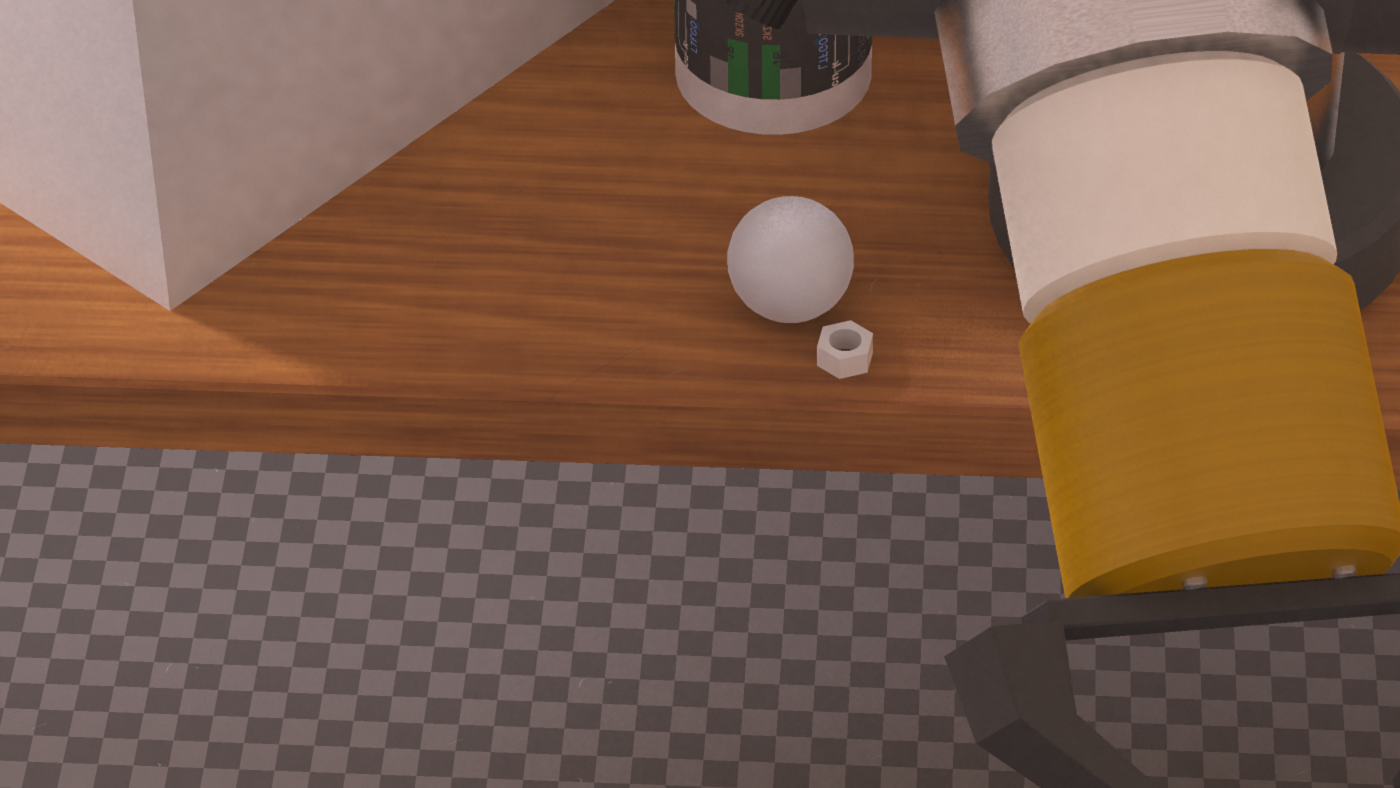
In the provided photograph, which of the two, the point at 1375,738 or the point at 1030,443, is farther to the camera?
the point at 1375,738

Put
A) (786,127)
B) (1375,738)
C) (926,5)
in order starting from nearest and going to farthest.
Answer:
(926,5) < (786,127) < (1375,738)

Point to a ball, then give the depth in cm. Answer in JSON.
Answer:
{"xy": [790, 259], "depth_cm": 142.0}

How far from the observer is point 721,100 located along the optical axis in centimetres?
151.2

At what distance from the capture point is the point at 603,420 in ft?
4.69

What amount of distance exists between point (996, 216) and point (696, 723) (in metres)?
0.87

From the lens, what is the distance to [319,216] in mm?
1488

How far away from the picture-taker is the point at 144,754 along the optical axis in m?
2.29

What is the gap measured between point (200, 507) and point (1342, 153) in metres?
1.08

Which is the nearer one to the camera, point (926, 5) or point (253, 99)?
point (926, 5)

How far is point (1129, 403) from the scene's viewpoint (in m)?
0.91

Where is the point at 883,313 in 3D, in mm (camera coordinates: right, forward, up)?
(58, 1451, 26)

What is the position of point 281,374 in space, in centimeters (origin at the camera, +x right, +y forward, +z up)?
(-13.1, 143.3, 0.6)

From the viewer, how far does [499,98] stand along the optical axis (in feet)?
5.02

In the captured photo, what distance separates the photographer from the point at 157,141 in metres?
1.41

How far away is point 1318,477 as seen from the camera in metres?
0.90

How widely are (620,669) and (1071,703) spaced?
1439mm

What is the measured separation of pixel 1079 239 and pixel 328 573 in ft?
4.88
